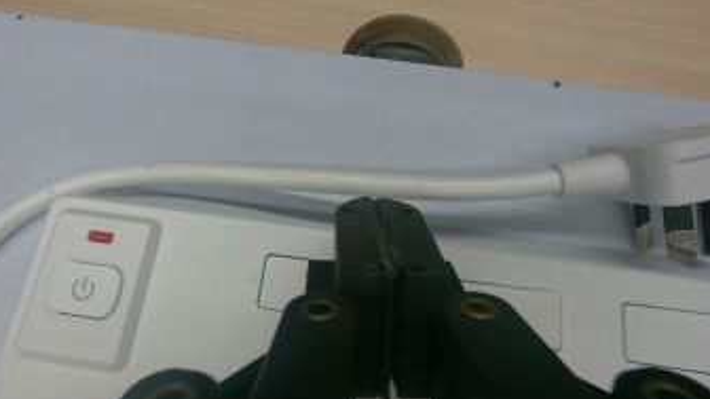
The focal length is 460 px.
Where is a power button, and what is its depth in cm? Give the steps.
Pixel: (83, 290)
Endpoints: (49, 284), (116, 295)
Size in pixels = √((116 - 49)² + (295 - 284)²) = 68 px
True size ≈ 1.8 cm
Distance = focal length × true size / size in pixels = 460 × 1.8 / 68 = 12.2 cm
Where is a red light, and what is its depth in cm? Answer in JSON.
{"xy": [98, 237], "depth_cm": 11.8}
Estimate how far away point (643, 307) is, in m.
0.11
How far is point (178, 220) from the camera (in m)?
0.12
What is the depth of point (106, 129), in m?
0.16
